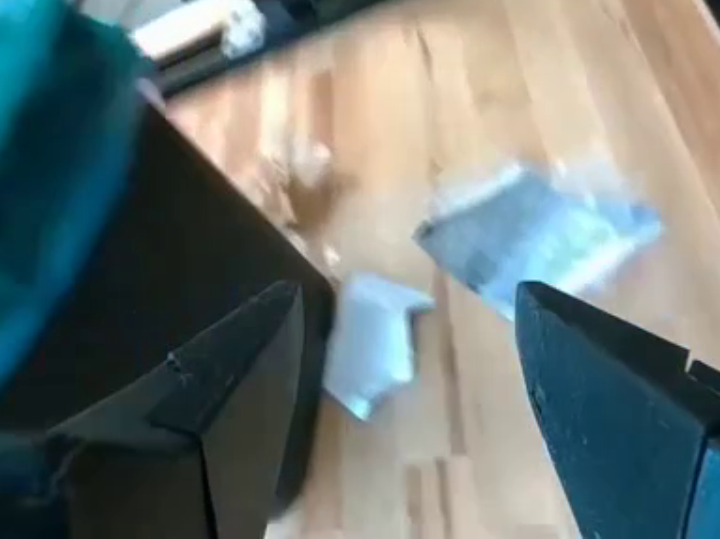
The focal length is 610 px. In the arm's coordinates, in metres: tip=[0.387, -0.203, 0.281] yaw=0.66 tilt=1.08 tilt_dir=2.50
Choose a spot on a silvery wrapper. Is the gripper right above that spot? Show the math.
Silvery wrapper: at (534, 239)
Going straight down, the gripper lands: below the image
Error right in the image ≈ -0.005 m
Error up in the image ≈ 0.189 m
Image right, in the arm's axes = (cos(yaw), sin(yaw)) = (cos(0.66), sin(0.66)) = (0.790, 0.613)
Image up, in the arm's axes = (-sin(yaw), cos(yaw)) = (-0.613, 0.790)
Move = error right × image right + error up × image up = -0.005 × (0.790, 0.613) + 0.189 × (-0.613, 0.790) = (-0.120, 0.146) m
New position = tip + move = (0.387, -0.203) + (-0.120, 0.146) = (0.267, -0.057) m
Distance to move = √((-0.120)² + 0.146²) = 0.189 m
Lined up (within 0.02 m)? 0.189 ≥ 0.02, so no
